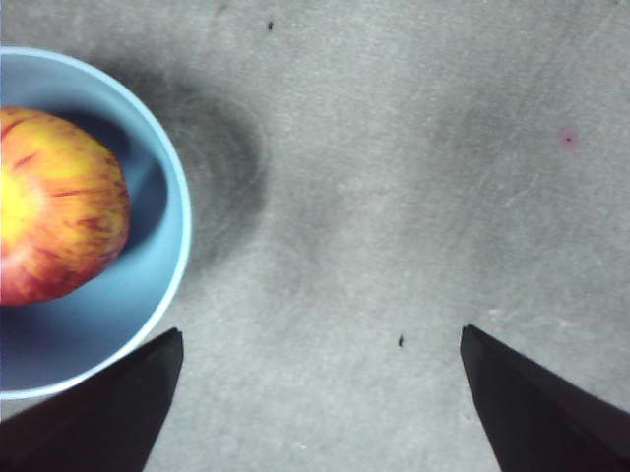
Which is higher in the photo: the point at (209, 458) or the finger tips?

the finger tips

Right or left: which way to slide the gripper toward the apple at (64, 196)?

left

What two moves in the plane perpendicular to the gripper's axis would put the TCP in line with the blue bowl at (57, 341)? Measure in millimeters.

left: 105 millimeters / down: 31 millimeters

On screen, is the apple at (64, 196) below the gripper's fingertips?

no

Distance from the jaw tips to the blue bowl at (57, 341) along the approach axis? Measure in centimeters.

4.5 centimeters

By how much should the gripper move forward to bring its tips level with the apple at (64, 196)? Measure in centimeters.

3.6 centimeters

